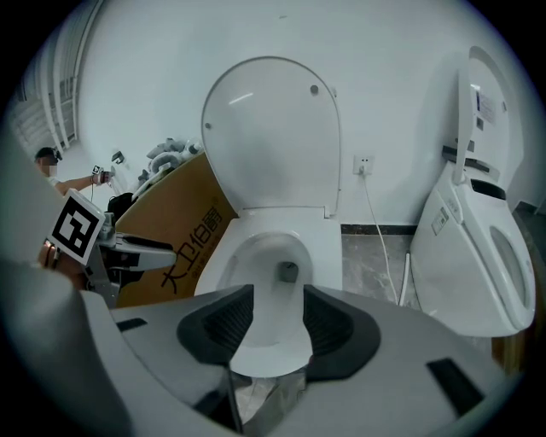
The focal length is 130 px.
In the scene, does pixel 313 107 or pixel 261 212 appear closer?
pixel 313 107

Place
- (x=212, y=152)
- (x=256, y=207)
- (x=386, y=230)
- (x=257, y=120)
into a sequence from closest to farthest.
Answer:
(x=257, y=120) → (x=212, y=152) → (x=256, y=207) → (x=386, y=230)

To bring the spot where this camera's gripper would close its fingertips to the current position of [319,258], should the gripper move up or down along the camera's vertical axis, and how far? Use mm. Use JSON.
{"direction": "down", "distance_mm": 31}

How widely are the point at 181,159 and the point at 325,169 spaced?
59.6cm

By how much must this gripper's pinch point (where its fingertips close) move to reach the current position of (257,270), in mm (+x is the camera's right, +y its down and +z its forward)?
(-59, 132, 351)

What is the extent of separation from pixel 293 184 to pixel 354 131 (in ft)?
1.093

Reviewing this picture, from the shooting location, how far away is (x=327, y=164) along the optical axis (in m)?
0.267

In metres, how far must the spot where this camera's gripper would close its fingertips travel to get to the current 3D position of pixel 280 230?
0.257

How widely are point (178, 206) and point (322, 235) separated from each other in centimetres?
43.3

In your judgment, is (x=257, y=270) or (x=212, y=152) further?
(x=257, y=270)

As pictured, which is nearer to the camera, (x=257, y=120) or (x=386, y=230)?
(x=257, y=120)

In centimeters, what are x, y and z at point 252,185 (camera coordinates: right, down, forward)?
(-6.6, -10.6, 37.2)

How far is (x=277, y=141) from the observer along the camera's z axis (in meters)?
0.269

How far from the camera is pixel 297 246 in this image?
0.439 metres

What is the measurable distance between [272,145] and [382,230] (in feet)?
2.527

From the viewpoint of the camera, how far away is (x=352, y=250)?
0.658 m

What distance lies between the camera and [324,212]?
1.130ft

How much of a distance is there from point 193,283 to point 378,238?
965mm

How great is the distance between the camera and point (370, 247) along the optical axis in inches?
24.85

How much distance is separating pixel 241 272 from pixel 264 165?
0.348 meters

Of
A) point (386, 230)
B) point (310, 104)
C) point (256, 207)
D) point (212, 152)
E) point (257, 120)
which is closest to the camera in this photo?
point (310, 104)

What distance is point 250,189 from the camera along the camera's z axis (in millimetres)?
387

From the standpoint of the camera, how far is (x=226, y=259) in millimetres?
350

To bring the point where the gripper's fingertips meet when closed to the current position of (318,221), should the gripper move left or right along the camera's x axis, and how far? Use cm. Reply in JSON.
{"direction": "right", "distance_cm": 12.4}

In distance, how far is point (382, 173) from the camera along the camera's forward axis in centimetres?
43.3

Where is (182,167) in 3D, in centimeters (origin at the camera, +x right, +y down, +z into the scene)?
(-30.2, -17.4, 34.7)

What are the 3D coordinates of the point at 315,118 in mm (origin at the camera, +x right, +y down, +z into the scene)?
(82, -209, 213)
